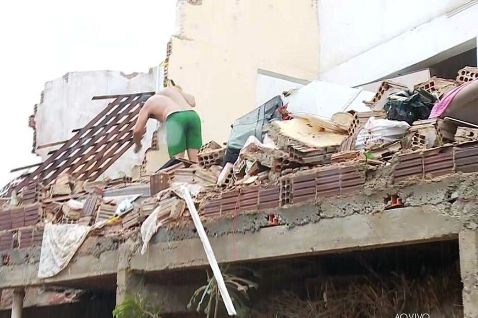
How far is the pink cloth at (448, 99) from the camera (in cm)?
612.9
